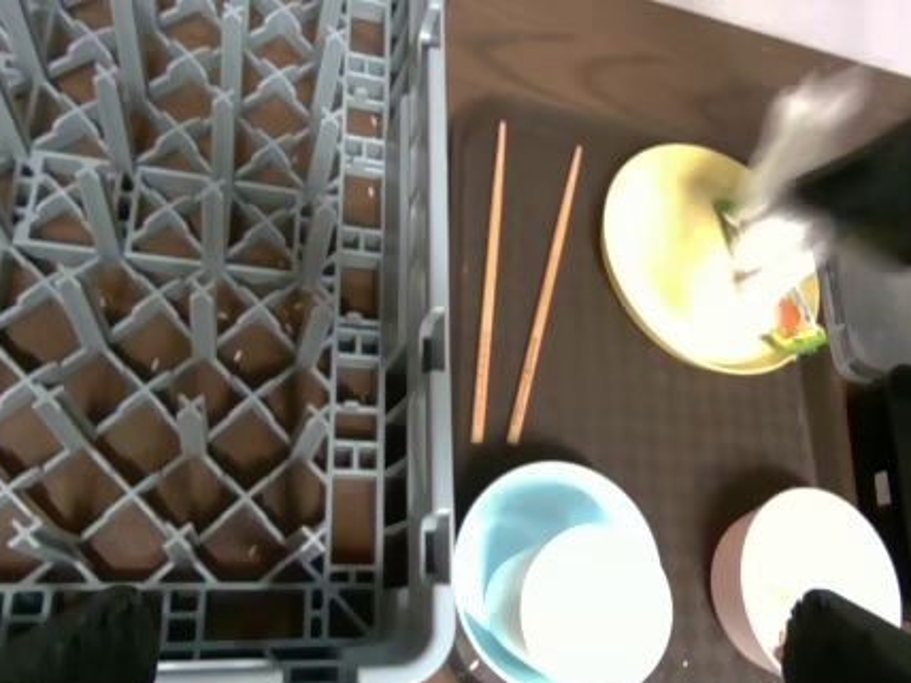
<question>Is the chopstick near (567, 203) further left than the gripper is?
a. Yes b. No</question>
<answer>b</answer>
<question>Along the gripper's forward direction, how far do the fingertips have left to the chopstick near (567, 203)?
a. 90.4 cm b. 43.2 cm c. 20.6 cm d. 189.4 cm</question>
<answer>b</answer>
